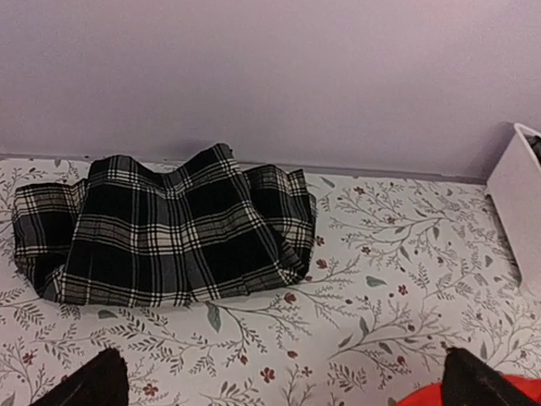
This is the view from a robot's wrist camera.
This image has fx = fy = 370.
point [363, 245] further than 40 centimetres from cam yes
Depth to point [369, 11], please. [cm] 44 centimetres
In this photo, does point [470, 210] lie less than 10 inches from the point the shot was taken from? no
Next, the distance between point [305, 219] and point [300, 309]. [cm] 12 centimetres
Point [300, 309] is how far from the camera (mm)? 446 millimetres
